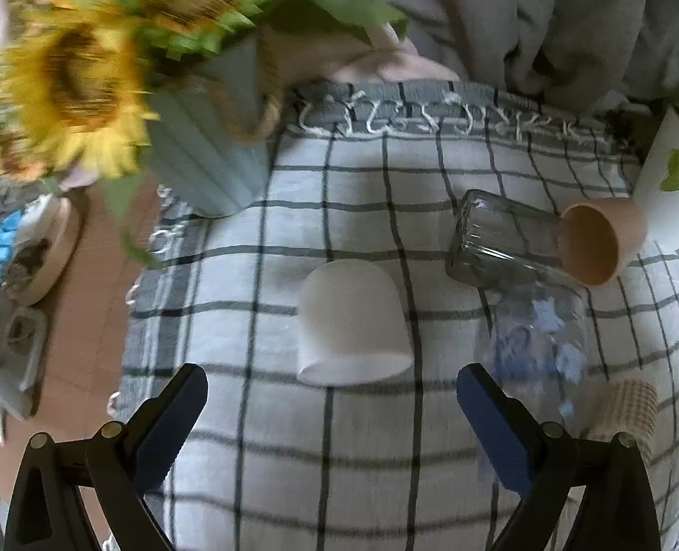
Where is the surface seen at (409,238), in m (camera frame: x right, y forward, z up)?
(0.059, 0.255, 0.031)

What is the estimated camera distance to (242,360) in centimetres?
21.6

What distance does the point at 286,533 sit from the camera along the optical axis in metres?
0.15

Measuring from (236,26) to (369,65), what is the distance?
0.28 m

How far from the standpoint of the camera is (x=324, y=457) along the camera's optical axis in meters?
0.18

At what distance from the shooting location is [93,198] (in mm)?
350

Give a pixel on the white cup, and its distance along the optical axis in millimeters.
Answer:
[353,322], 157 millimeters

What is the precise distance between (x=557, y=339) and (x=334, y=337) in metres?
0.12

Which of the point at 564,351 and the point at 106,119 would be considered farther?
the point at 564,351

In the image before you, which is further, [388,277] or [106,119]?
[388,277]

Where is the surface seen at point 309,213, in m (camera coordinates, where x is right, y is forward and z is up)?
(-0.027, 0.276, 0.057)

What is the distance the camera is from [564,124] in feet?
0.95

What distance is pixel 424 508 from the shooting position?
0.15 m

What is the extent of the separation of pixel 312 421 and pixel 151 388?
0.14m

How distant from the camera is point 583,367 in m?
0.13

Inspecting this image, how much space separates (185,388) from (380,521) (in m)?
0.16

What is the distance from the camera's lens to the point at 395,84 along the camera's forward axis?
12.30 inches

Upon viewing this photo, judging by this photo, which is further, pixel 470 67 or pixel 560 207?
pixel 470 67

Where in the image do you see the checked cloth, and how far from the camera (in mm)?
(335,487), 168 mm
